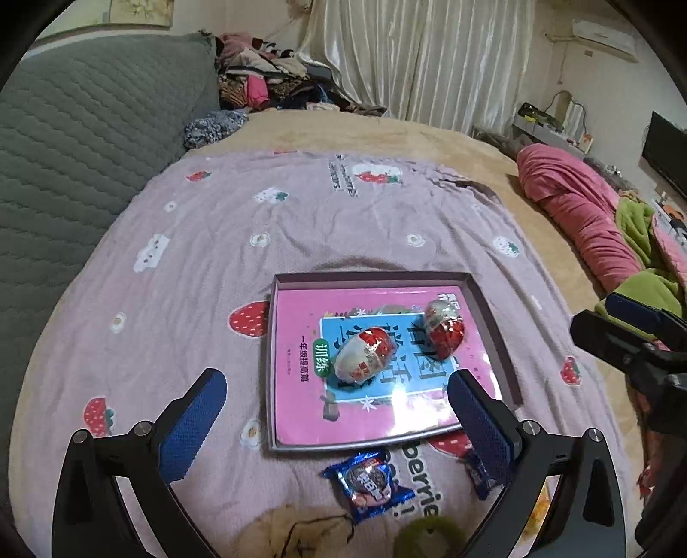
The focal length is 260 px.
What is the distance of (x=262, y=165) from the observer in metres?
0.620

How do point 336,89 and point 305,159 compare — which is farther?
point 336,89

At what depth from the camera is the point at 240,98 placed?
1122 mm

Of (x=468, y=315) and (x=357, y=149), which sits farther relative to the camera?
(x=357, y=149)

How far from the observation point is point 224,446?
0.751 ft

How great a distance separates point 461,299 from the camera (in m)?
0.390

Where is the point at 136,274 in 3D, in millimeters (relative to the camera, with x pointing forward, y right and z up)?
(355, -346, 33)

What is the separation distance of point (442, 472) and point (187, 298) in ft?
1.326

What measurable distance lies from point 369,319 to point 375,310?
0.018 metres

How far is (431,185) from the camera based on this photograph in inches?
24.92

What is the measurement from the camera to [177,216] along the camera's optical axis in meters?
0.456

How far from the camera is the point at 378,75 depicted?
174.7 cm

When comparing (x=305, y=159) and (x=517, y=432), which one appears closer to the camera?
(x=517, y=432)

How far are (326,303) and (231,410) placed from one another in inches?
7.50

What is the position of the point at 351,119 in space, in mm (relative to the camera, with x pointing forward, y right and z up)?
(1114, 61, 869)

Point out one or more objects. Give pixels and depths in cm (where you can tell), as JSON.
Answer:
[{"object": "pink bolster", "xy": [571, 206]}, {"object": "pink book", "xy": [301, 404], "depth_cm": 27.7}, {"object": "shallow grey box", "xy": [494, 326], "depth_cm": 33.5}, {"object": "grey quilted headboard", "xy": [86, 150]}]

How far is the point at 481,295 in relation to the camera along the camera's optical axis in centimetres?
36.6

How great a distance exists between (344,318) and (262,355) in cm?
11.8
